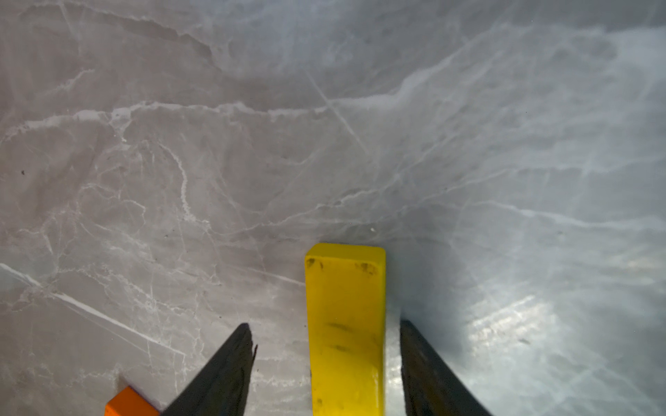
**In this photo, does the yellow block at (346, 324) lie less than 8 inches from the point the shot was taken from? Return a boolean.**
True

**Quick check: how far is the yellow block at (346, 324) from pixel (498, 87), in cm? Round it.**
9 centimeters

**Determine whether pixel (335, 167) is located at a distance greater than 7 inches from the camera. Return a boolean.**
False

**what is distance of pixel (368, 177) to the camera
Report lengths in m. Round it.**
0.09 meters

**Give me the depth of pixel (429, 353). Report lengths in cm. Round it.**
8 centimeters

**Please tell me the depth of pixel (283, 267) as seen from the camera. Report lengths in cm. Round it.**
11 centimeters

